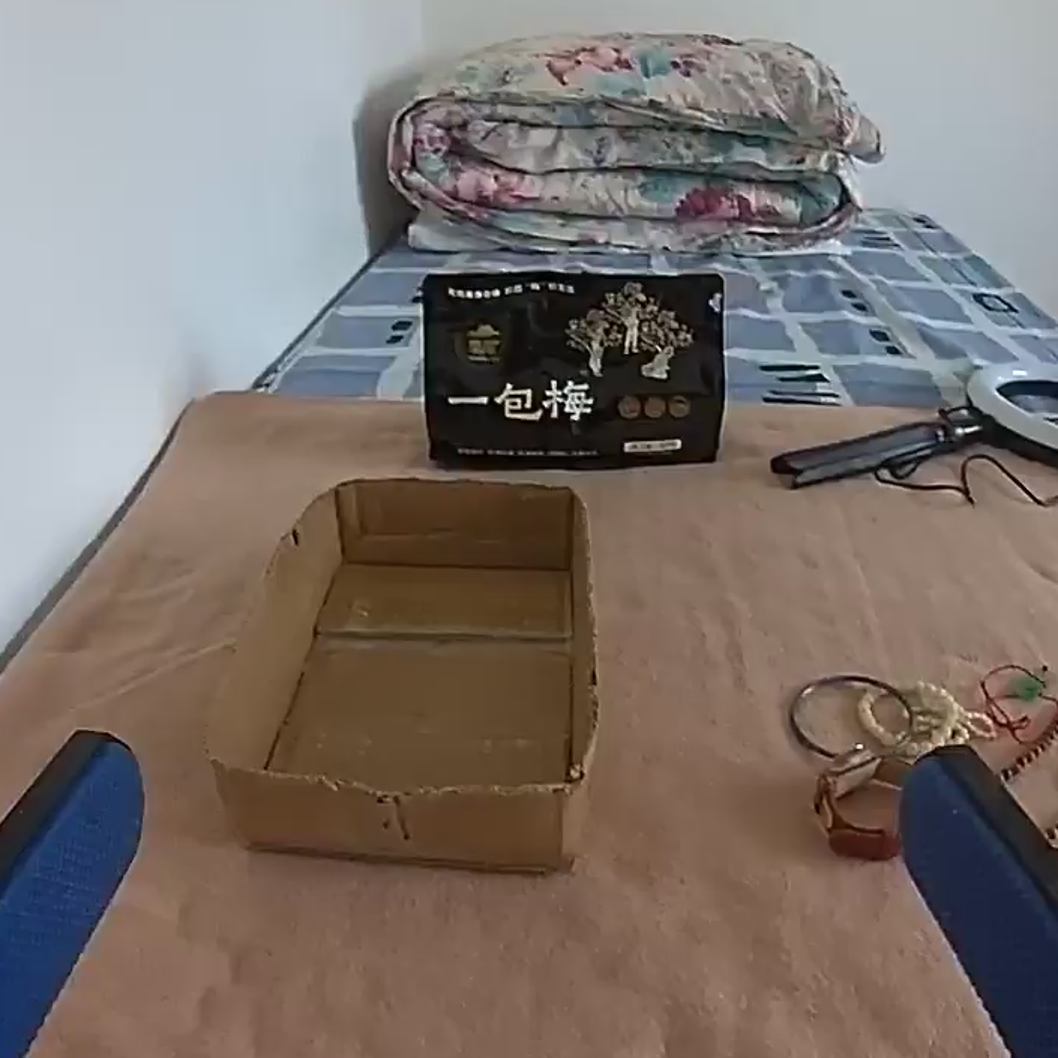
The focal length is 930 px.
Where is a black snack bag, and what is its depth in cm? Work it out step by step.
Pixel: (547, 365)
Opposite edges: (423, 370), (723, 365)
Apparent size = √((723 - 423)² + (370 - 365)²) = 300 px
True size ≈ 23.1 cm
Distance from the camera = focal length × true size / apparent size = 930 × 23.1 / 300 = 71.6 cm
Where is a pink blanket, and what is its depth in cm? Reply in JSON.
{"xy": [713, 1057], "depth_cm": 30.3}
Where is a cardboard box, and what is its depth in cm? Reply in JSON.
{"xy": [404, 704], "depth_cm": 48.3}
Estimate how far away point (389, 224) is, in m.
1.477
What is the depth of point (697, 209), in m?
1.312
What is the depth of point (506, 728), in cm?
46.6
